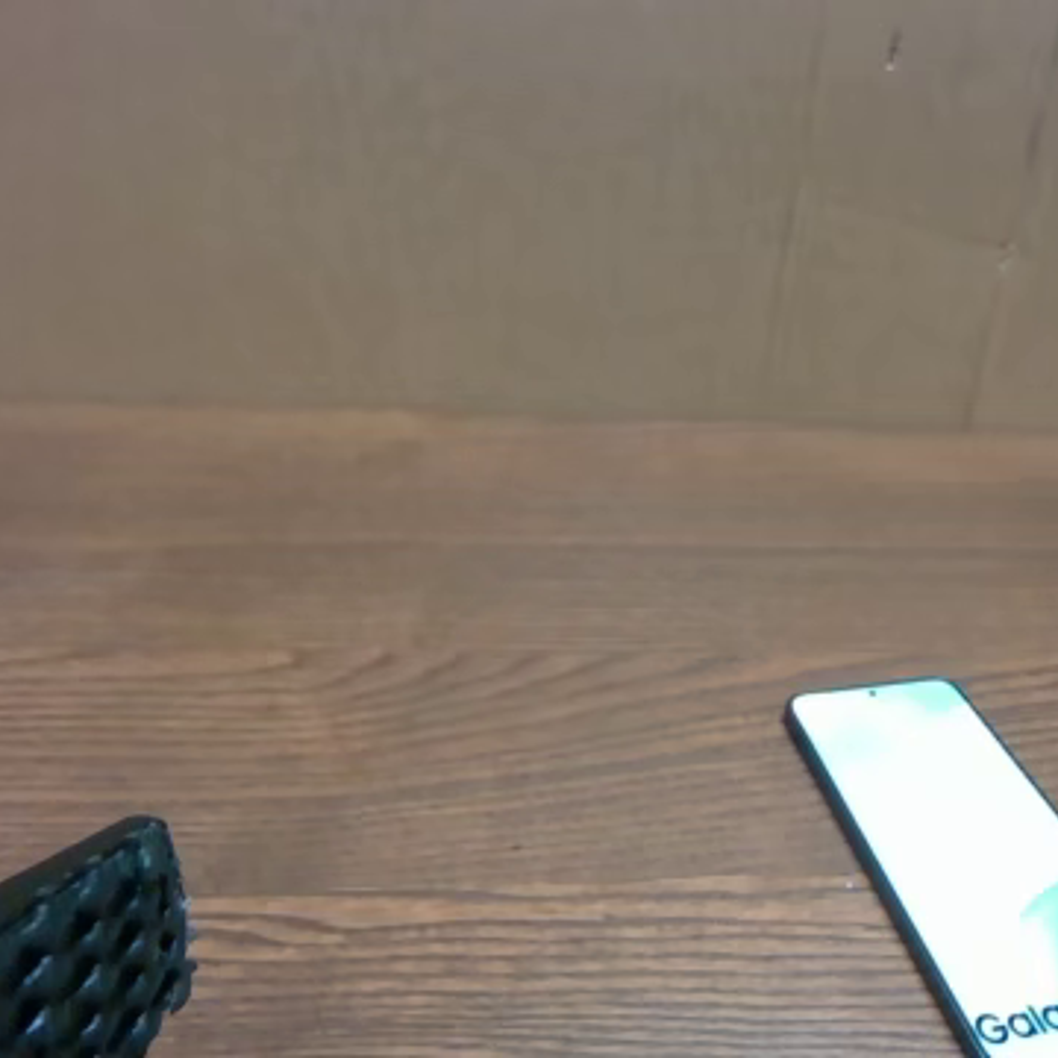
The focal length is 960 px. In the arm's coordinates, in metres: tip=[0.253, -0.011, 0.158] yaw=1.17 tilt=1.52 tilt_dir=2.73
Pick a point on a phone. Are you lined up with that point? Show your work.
Phone: at (1012, 912)
Spot straight below the gripper: below the image
Error right in the image ≈ 0.130 m
Error up in the image ≈ 0.131 m
Image right, in the arm's axes = (cos(yaw), sin(yaw)) = (cos(1.17), sin(1.17)) = (0.390, 0.921)
Image up, in the arm's axes = (-sin(yaw), cos(yaw)) = (-0.921, 0.390)
Move = error right × image right + error up × image up = 0.130 × (0.390, 0.921) + 0.131 × (-0.921, 0.390) = (-0.070, 0.171) m
Goal = tip + move = (0.253, -0.011) + (-0.070, 0.171) = (0.183, 0.160) m
Length of the move = √((-0.070)² + 0.171²) = 0.185 m
Lined up (within 0.02 m)? 0.185 ≥ 0.02, so no
